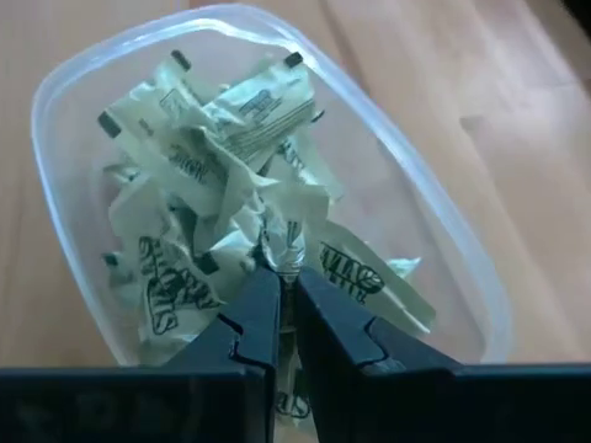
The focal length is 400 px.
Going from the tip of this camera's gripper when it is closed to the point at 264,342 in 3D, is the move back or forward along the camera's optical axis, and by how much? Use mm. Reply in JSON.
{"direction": "back", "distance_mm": 45}

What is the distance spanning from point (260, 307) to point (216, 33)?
0.374 ft

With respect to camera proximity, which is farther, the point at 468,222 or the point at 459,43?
the point at 459,43

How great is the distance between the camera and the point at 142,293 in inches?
4.27

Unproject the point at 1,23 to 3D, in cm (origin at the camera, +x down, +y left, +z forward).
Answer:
(-9.3, 13.7, 17.3)

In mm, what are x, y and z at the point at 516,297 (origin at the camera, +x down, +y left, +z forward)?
(29, -85, 163)

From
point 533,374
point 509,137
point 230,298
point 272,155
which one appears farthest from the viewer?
point 509,137

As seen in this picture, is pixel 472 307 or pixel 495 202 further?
pixel 495 202

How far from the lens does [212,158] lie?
11.2 cm

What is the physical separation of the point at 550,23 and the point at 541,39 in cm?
1.5

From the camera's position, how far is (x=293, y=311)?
0.324ft

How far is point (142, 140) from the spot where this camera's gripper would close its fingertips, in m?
0.062

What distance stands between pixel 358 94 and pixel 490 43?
3.34 inches

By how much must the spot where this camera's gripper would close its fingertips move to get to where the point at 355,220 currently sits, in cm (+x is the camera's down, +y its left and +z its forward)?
(-1.8, -2.2, 4.2)

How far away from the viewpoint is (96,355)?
0.129 metres

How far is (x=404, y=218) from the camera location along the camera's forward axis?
160 millimetres

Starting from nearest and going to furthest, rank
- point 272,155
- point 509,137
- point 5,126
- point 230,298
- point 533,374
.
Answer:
point 533,374 → point 230,298 → point 272,155 → point 5,126 → point 509,137

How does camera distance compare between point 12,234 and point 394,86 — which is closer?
point 12,234

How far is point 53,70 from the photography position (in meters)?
0.167

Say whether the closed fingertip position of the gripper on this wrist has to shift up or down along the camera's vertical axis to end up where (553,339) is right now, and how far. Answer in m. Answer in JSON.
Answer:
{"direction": "down", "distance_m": 0.026}

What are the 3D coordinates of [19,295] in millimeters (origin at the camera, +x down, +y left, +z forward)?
(26, 97, 131)

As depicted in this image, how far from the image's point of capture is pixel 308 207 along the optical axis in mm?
109

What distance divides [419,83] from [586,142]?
82 millimetres

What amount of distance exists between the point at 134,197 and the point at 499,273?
0.140m

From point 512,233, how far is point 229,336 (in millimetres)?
147

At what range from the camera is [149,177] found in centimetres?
11.6

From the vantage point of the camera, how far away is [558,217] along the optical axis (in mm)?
180
